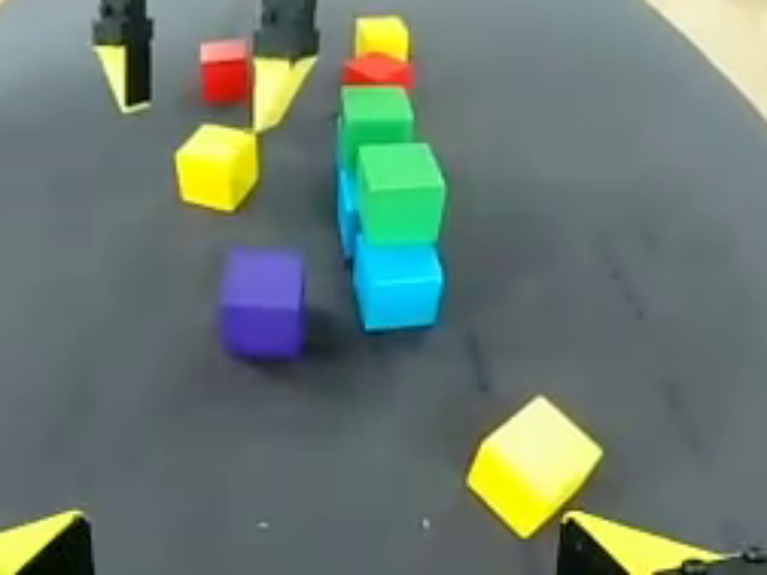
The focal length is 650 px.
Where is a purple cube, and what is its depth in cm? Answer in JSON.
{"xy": [263, 290], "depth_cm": 24.0}
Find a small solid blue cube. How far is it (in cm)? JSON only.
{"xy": [400, 275], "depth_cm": 25.0}
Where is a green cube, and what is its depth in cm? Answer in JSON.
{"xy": [400, 181], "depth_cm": 24.2}
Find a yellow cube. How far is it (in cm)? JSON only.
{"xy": [528, 470], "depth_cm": 19.0}
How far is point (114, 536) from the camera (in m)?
0.201
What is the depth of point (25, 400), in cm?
23.7
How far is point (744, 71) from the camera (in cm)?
228.8
